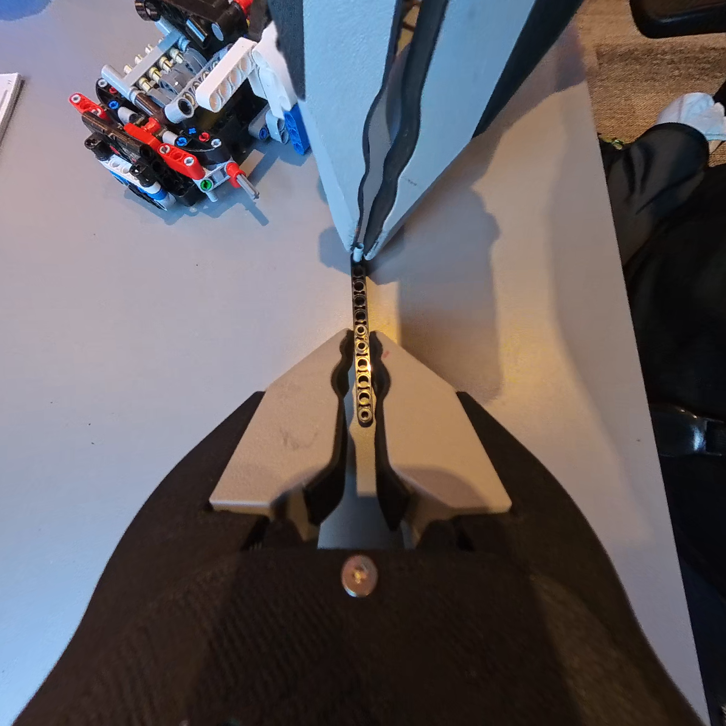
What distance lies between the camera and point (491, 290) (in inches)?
6.24

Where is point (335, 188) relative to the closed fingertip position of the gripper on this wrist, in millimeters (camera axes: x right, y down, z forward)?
(-10, -55, -31)

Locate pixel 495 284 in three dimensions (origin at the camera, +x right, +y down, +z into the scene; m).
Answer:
(0.069, -0.041, 0.159)

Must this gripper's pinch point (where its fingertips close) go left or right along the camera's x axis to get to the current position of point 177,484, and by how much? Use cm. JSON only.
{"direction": "left", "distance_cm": 4.1}

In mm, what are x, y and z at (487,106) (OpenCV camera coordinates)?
(41, -85, 101)

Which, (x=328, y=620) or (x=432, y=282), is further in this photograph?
(x=432, y=282)

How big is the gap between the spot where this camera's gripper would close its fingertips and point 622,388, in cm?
12.7

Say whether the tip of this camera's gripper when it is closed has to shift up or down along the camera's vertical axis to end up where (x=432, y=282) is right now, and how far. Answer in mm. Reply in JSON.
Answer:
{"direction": "up", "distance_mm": 28}

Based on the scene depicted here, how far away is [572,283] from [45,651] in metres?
0.292

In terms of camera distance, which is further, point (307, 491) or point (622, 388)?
point (622, 388)

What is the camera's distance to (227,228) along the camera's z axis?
17.2 cm

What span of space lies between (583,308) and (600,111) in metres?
1.329

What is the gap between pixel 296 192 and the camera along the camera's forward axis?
0.177 metres

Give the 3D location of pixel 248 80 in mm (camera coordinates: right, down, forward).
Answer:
(-57, -142, 154)

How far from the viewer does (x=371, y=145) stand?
182 millimetres

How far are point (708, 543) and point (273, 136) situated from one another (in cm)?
35.2

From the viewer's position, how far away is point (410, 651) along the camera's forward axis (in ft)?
0.138

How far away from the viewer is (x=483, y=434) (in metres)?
0.080

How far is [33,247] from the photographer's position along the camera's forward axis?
173 millimetres

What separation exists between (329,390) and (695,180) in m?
0.355

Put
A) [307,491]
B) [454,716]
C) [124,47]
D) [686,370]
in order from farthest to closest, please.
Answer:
1. [124,47]
2. [686,370]
3. [307,491]
4. [454,716]

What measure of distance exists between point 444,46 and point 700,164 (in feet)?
0.975

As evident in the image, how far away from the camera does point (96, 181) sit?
0.183m

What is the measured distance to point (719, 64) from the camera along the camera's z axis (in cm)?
102.6

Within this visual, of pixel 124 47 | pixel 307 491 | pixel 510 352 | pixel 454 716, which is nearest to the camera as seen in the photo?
pixel 454 716

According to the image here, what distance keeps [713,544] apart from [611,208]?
246 millimetres

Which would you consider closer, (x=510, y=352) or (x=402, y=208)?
(x=402, y=208)
